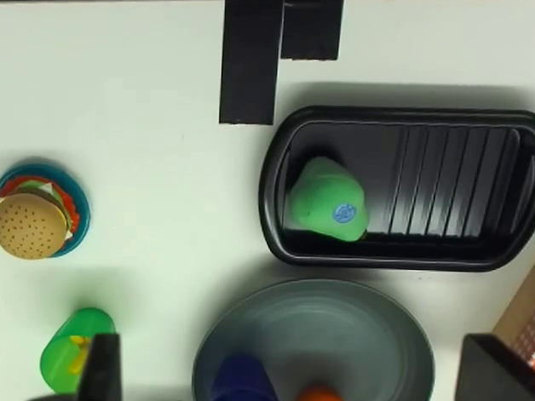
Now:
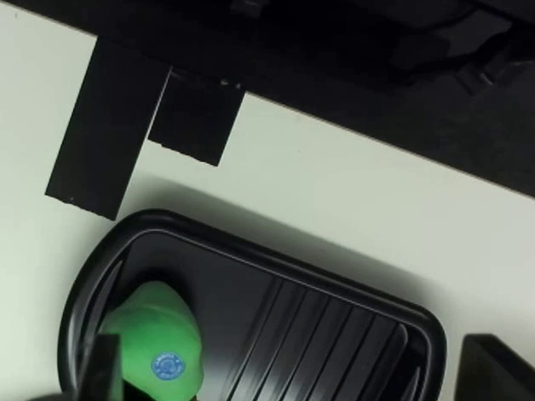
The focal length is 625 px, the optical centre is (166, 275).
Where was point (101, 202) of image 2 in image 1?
[261, 115]
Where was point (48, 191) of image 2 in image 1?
[221, 120]
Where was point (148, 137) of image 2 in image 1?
[281, 57]
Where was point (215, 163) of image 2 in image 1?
[335, 57]
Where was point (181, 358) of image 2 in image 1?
[352, 205]
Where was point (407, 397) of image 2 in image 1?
[529, 180]
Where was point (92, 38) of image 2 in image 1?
[221, 1]
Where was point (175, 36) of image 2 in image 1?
out of view
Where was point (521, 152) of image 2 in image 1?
out of view
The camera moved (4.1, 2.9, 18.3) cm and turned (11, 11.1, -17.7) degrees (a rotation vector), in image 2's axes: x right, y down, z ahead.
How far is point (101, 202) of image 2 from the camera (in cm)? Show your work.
Match in image 1: (261, 115)
Lens distortion: small
With the camera's turn undone = (261, 115) rotated by (-11, -11.1, 17.7) degrees = (164, 255)
Disparity in x = 164 − 101 = 63 px
Pixels from centre = 164 − 166 = -2 px
Depth = (focal length × move right − pixels from centre × move ahead) ÷ disparity = (625 × 4.1 − (-2) × 18.3) ÷ 63 = (2562.5 − (-36.6)) ÷ 63 = 2599.1 ÷ 63 = 41.3 cm
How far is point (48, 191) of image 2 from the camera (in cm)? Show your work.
Match in image 1: (221, 120)
Lens distortion: small
With the camera's turn undone = (221, 120) rotated by (-11, -11.1, 17.7) degrees = (126, 247)
Disparity in x = 126 − 48 = 78 px
Pixels from centre = 126 − 166 = -40 px
Depth = (focal length × move right − pixels from centre × move ahead) ÷ disparity = (625 × 4.1 − (-40) × 18.3) ÷ 78 = (2562.5 − (-732)) ÷ 78 = 3294.5 ÷ 78 = 42.2 cm
